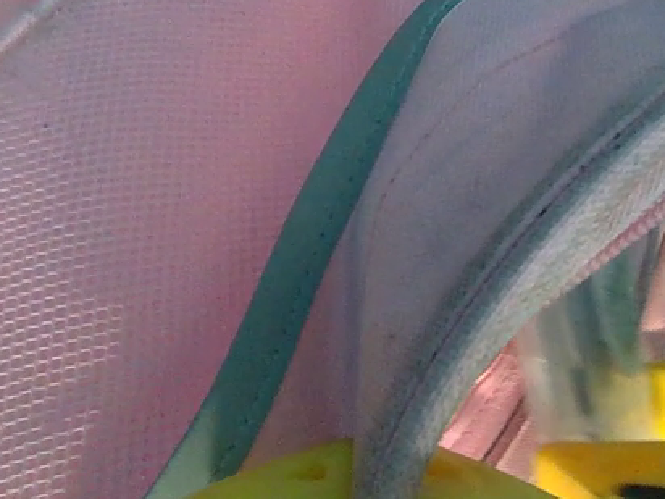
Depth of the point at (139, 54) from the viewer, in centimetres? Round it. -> 14 cm
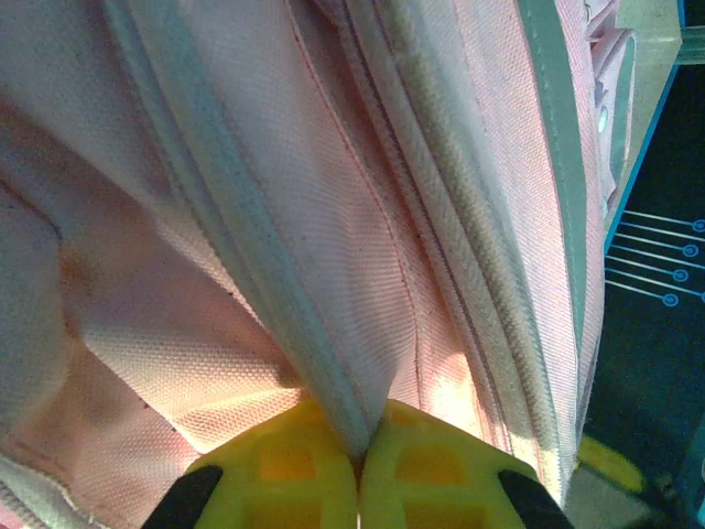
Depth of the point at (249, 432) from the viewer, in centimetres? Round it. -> 7 cm
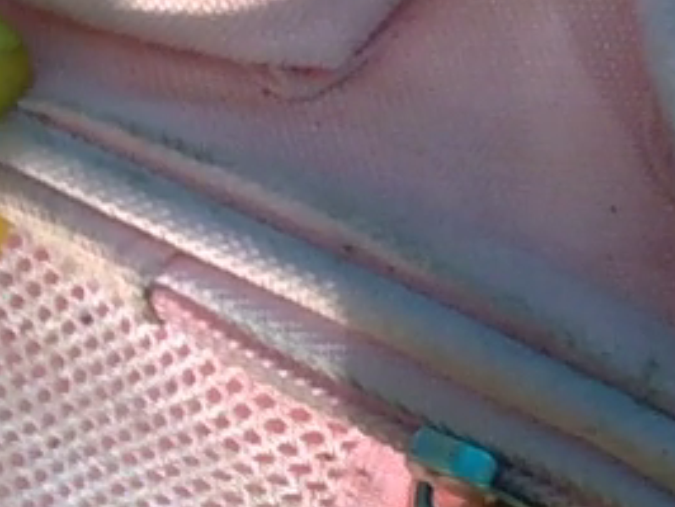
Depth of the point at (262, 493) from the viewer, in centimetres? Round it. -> 10 cm
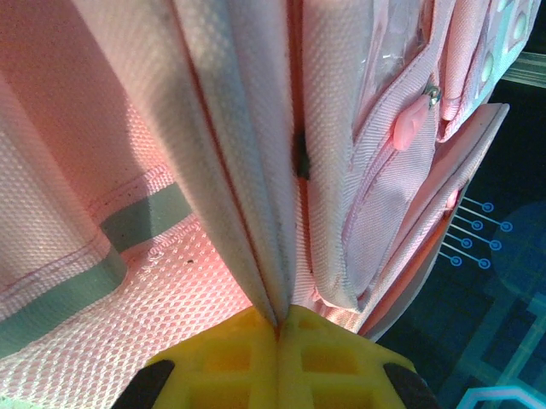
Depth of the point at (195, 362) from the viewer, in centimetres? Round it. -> 6 cm
